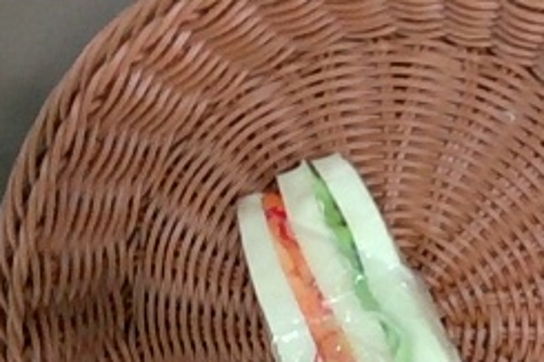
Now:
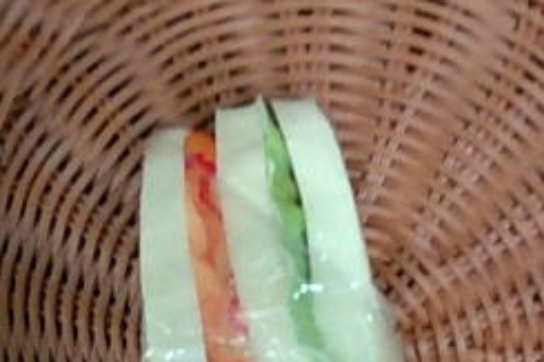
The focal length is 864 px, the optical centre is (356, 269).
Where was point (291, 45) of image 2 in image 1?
[315, 118]
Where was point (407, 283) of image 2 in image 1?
[431, 258]
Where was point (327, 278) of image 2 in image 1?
[373, 267]
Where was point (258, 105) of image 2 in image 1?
[303, 166]
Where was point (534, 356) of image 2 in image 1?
[530, 287]
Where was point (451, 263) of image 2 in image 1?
[457, 237]
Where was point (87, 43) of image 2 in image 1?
[179, 150]
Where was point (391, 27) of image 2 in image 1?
[379, 90]
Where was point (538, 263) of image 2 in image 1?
[516, 223]
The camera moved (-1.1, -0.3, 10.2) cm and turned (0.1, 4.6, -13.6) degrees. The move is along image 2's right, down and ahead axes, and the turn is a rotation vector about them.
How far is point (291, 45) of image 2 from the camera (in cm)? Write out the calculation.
Same point in image 1: (315, 118)
Lens distortion: small
Without the rotation = (315, 118) rotated by (-0.1, -4.6, 13.6) degrees = (283, 105)
Disparity in y = 105 − 45 = 60 px
Pixels from centre = 105 − 269 = -164 px
Depth = (focal length × move down − pixels from centre × move ahead) ÷ disparity = (864 × (-0.3) − (-164) × 10.2) ÷ 60 = (-259.2 − (-1672.8)) ÷ 60 = 1413.6 ÷ 60 = 23.6 cm
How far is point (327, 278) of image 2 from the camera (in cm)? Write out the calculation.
Same point in image 1: (373, 267)
Lens distortion: small
Without the rotation = (373, 267) rotated by (-0.1, -4.6, 13.6) degrees = (304, 264)
Disparity in x = 304 − 327 = -23 px
Pixels from centre = 304 − 356 = -52 px
Depth = (focal length × move right − pixels from centre × move ahead) ÷ disparity = (864 × (-1.1) − (-52) × 10.2) ÷ (-23) = (-950.4 − (-530.4)) ÷ (-23) = -420 ÷ (-23) = 18.3 cm
